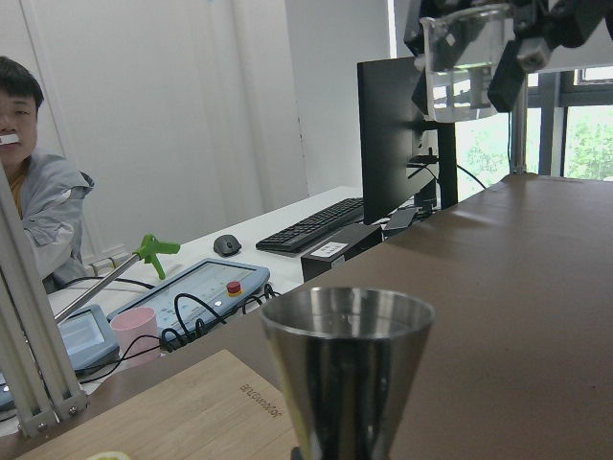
Give the 3D distance separating the seated person at (34, 201) and the surface at (179, 86). In m, please. -> ~1.6 metres
Judging from the image, how far is the jigger at (347, 368) from the surface at (40, 181), in m? -> ~1.3 metres
State how much farther from the camera the surface at (74, 134) is than the keyboard at (311, 225). In m, please. -> ~0.9 metres
Please tell me the depth of the monitor at (397, 134) as seen from the camera. In m, please. -> ~1.0 metres
